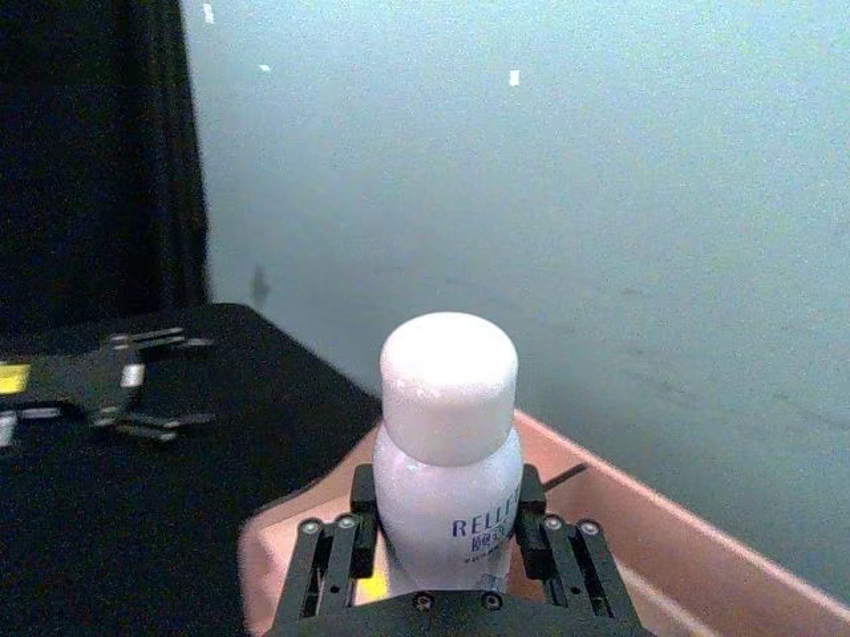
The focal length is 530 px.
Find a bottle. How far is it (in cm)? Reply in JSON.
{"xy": [446, 463], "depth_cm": 11.9}
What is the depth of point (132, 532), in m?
0.42
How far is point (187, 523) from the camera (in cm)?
43.1
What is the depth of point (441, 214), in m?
0.50
